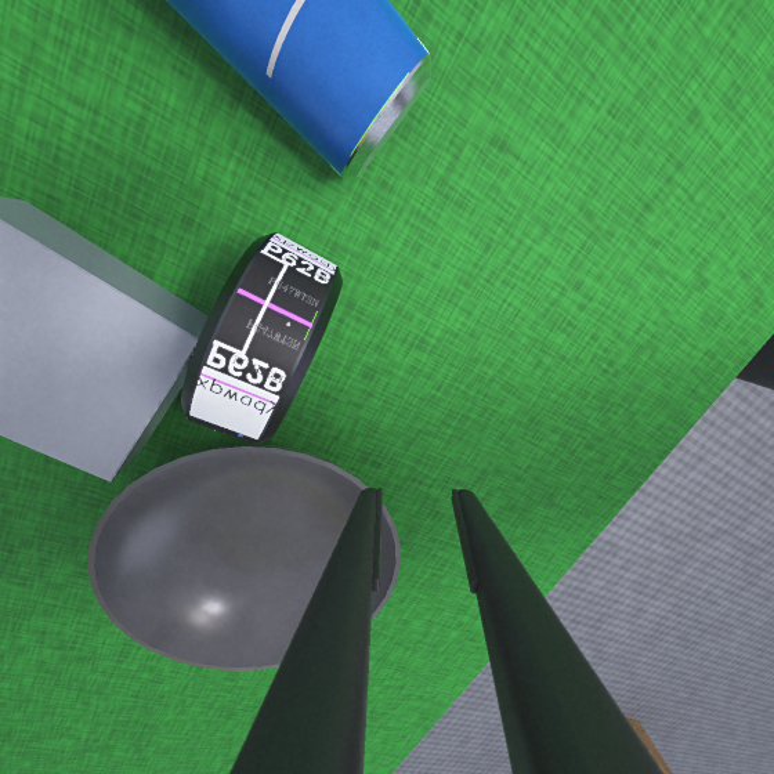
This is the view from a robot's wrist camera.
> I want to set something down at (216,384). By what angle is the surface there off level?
10°.
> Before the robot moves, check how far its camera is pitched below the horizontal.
67°.
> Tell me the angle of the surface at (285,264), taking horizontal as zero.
56°.
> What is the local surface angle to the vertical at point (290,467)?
60°.
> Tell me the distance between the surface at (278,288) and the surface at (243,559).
8 inches.
